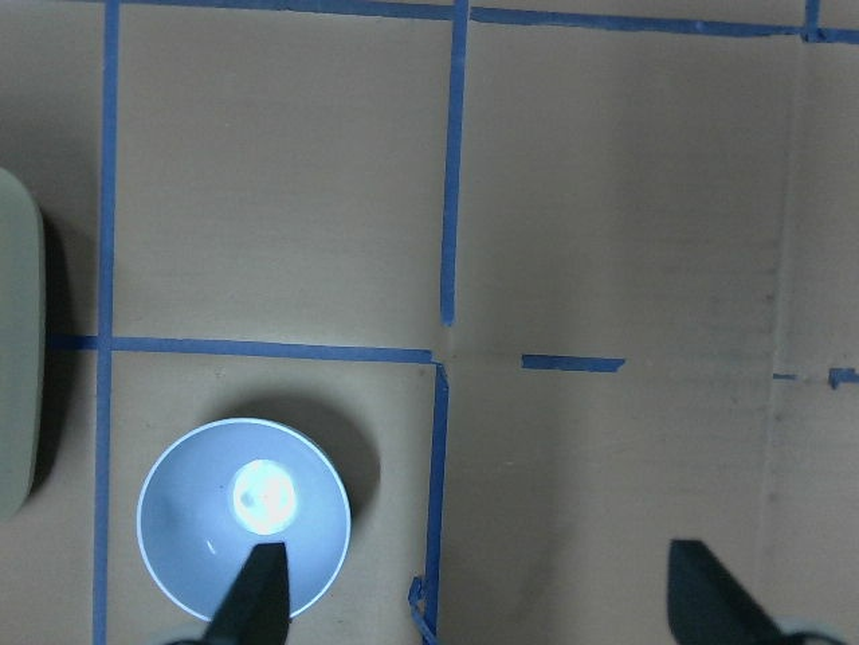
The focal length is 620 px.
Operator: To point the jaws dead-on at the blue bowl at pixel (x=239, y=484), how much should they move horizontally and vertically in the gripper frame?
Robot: left by 6.0 in, down by 3.4 in
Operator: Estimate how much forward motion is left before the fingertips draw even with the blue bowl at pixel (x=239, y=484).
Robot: about 11.0 in
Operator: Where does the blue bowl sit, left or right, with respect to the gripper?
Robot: left
